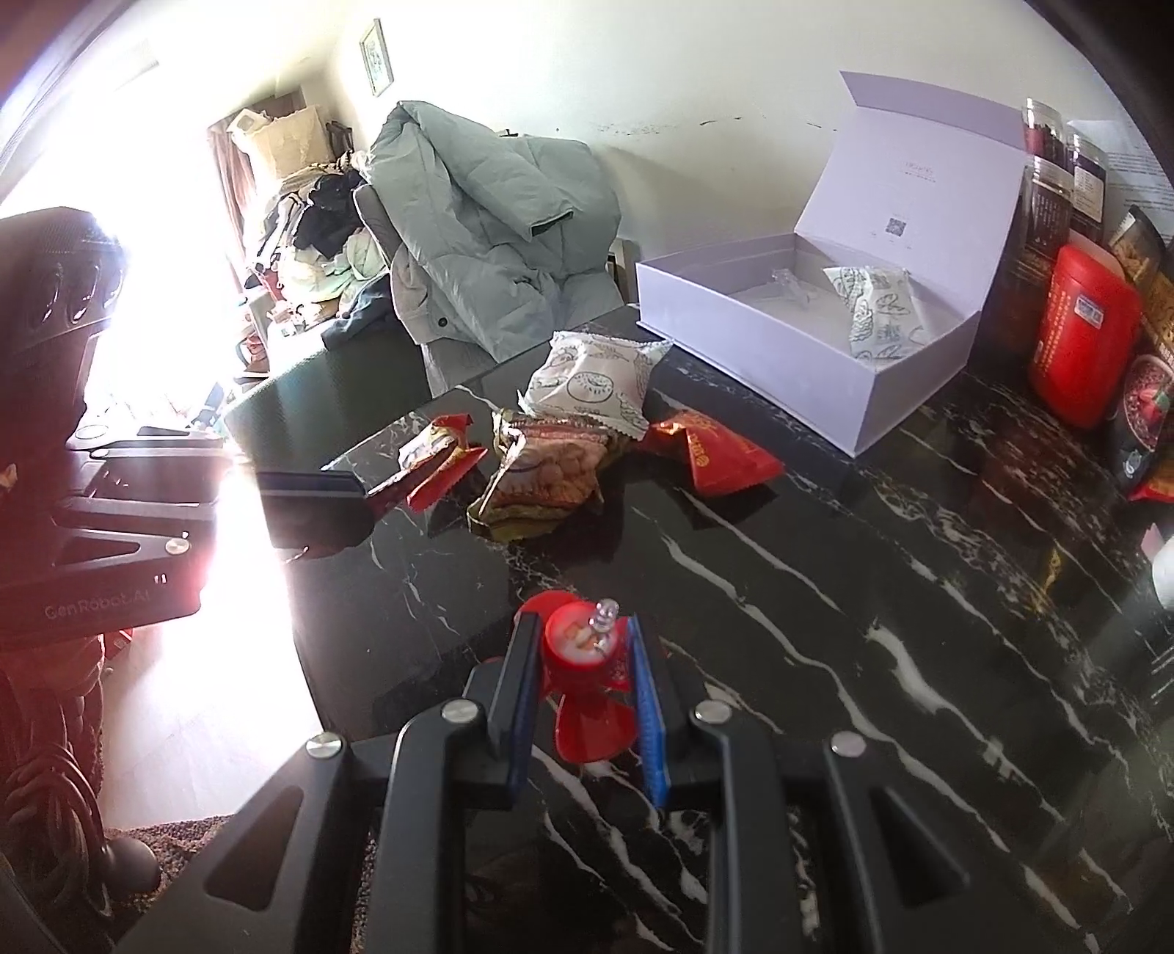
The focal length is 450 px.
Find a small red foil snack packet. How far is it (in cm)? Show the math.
Location: (723, 461)
Edges: (657, 422), (752, 486)
Span in the image = sqrt((752 - 657)^2 + (486 - 422)^2) = 115 px
Real span: about 6.0 cm
Distance = focal length * real span / span in the image = 450 * 6.0 / 115 = 23.5 cm
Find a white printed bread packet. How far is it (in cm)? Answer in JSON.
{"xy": [878, 296], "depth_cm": 27.3}
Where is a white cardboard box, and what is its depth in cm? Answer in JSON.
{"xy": [890, 187], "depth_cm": 28.9}
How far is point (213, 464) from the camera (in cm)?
12.0
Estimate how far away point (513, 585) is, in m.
0.211
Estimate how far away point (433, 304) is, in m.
0.733
